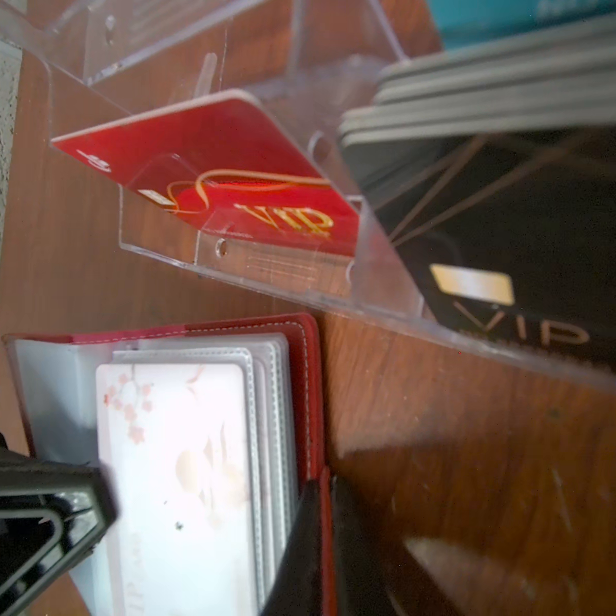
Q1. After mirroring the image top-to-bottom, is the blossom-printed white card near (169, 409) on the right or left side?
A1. left

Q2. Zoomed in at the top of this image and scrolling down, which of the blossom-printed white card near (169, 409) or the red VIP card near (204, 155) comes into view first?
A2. the red VIP card

